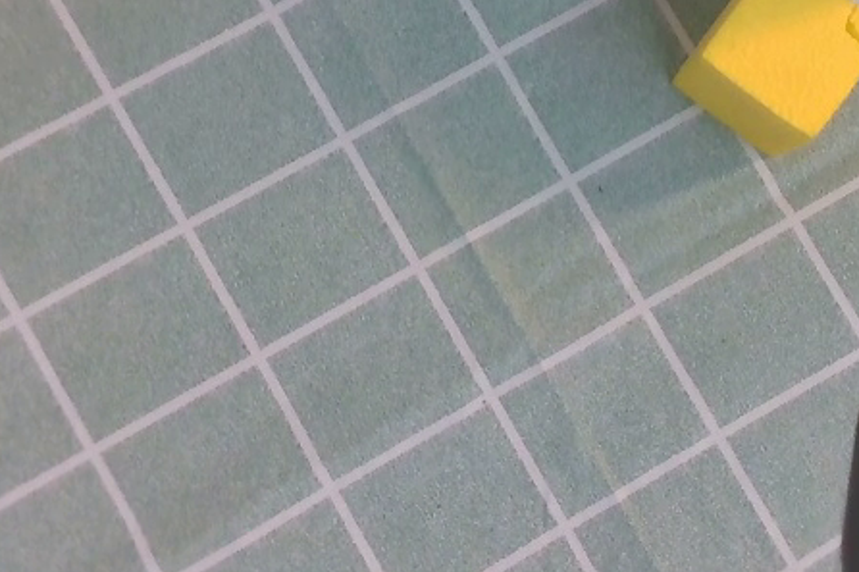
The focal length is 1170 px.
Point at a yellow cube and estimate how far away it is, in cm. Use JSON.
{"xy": [792, 43], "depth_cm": 29.5}
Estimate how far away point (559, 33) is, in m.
0.33
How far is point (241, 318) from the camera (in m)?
0.32
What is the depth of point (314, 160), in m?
0.32
